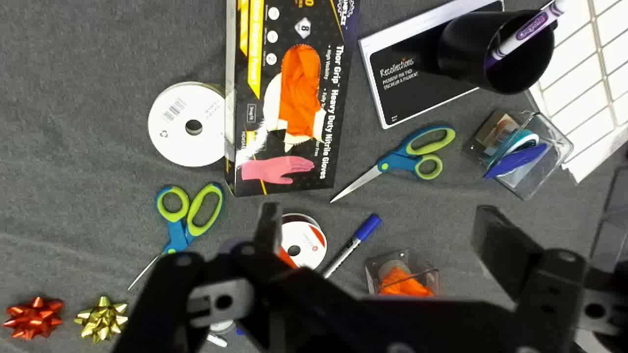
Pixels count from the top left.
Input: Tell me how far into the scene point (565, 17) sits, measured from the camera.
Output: Roughly 50.5 cm.
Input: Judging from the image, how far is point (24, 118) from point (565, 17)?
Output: They're about 69.9 cm apart.
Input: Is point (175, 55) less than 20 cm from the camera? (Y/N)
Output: N.
